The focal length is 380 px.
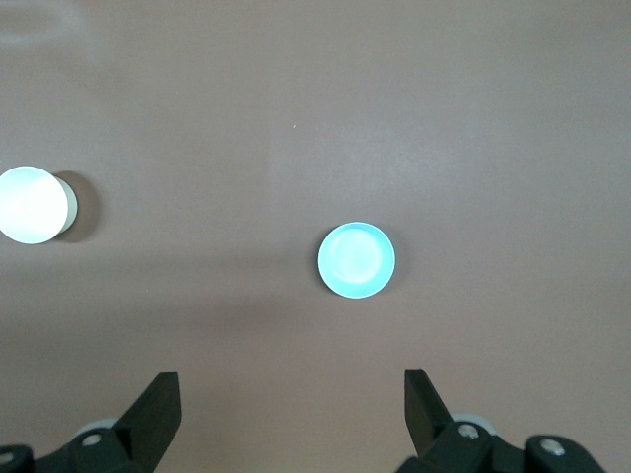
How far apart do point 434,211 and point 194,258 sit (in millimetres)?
408

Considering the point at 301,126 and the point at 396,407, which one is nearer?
the point at 301,126

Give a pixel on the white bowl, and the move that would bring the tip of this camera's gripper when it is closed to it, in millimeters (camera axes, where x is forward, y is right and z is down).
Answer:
(32, 204), offset (445, -450, -114)

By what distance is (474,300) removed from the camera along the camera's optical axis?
64.5 centimetres

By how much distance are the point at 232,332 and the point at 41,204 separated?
14.63 inches

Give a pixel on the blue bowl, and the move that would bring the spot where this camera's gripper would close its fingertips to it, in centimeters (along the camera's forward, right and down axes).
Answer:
(355, 260), offset (47.1, 7.3, -2.2)

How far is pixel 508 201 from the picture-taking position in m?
0.628

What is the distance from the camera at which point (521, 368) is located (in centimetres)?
65.6

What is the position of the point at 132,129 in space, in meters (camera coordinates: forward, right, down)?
(0.621, -0.304, -0.178)

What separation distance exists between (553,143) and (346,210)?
1.166 ft

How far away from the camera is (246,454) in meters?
0.677

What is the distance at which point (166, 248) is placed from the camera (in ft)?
2.102

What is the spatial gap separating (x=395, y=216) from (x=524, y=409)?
411 millimetres

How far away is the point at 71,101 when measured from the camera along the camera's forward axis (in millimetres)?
617

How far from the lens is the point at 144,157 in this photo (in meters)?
0.626

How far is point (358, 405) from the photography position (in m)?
0.665

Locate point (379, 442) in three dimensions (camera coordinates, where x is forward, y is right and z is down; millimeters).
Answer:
(672, 108, 363)

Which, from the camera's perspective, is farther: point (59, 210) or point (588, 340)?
point (588, 340)
